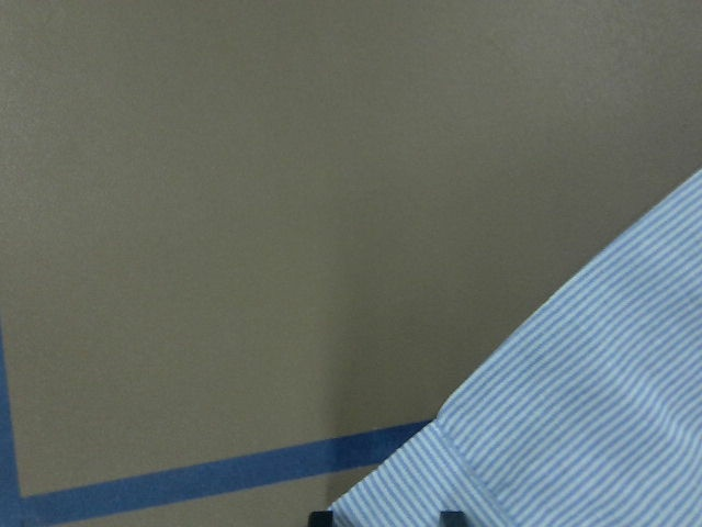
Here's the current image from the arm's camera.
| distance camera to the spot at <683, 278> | 6 inches |
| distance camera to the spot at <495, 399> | 6 inches |
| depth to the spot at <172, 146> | 7 inches |
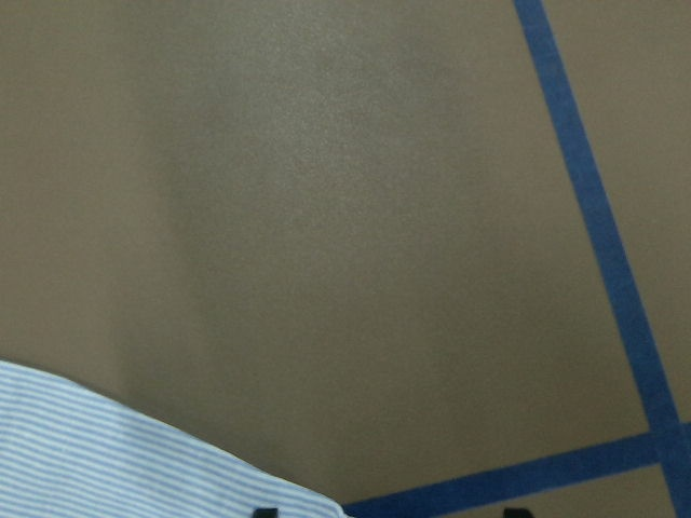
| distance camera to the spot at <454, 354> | 7 inches |
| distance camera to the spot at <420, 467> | 6 inches |
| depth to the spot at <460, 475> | 6 inches |
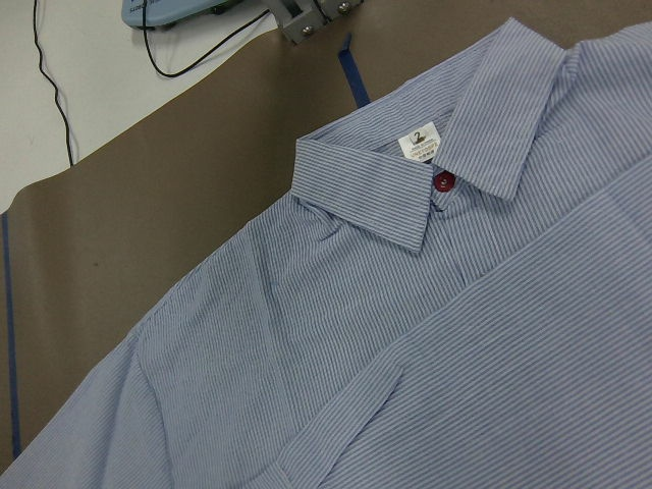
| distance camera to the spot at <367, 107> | 13 inches |
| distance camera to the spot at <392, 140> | 13 inches |
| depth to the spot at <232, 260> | 14 inches |
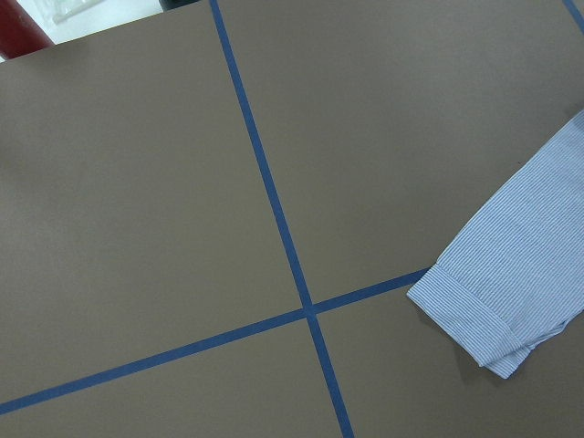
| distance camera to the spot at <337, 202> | 18 inches |
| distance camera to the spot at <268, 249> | 17 inches |
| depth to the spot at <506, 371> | 16 inches |
